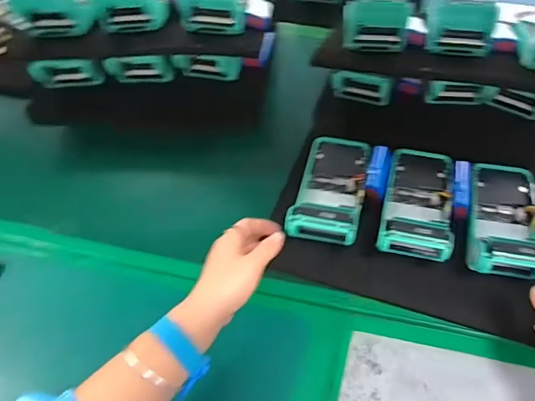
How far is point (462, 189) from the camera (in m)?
0.52
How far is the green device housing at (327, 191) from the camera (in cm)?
51.7
